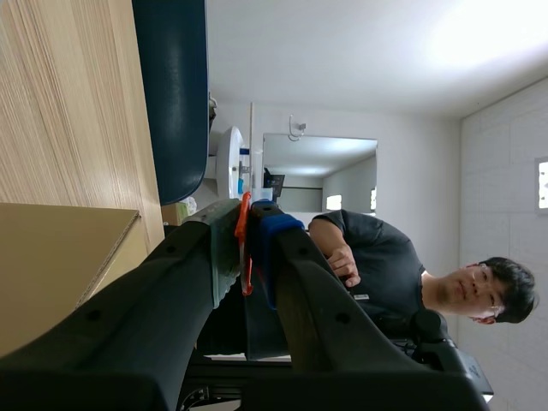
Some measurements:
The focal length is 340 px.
> the depth at pixel (x=215, y=111)?
2.67 meters
> the depth at pixel (x=531, y=223)?
1.98 meters
> the depth at pixel (x=380, y=76)?
2.08 meters
> the depth at pixel (x=61, y=38)?
0.27 meters
